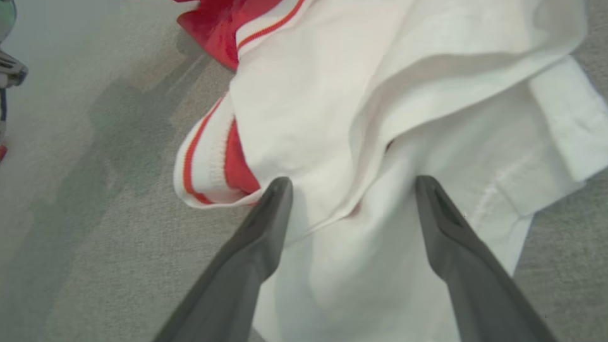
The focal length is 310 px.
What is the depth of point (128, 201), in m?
0.19
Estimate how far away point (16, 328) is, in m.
0.20
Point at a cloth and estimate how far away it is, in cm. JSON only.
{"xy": [411, 76], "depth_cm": 9.1}
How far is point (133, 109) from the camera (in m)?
0.23
